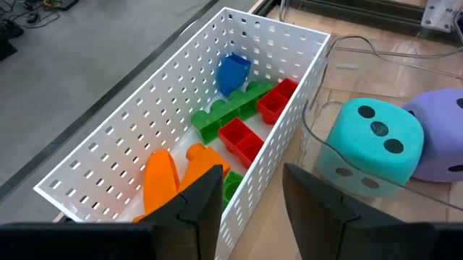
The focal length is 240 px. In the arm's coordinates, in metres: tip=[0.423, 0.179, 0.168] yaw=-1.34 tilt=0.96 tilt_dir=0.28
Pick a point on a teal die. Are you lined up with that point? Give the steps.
Teal die: at (372, 144)
Going straight down, the gripper lands at: (254, 242)
Offset right in the picture ≈ 0.116 m
Offset up in the picture ≈ 0.070 m
Picture right, in the arm's axes = (cos(yaw), sin(yaw)) = (cos(-1.34), sin(-1.34)) = (0.229, -0.973)
Picture up, in the arm's axes = (-sin(yaw), cos(yaw)) = (0.973, 0.229)
Move = offset right × picture right + offset up × picture up = 0.116 × (0.229, -0.973) + 0.070 × (0.973, 0.229) = (0.095, -0.097) m
Goal = tip + move = (0.423, 0.179) + (0.095, -0.097) = (0.518, 0.082) m
Length of the move = √(0.095² + (-0.097)²) = 0.136 m
Lined up (within 0.02 m)? 0.136 ≥ 0.02, so no
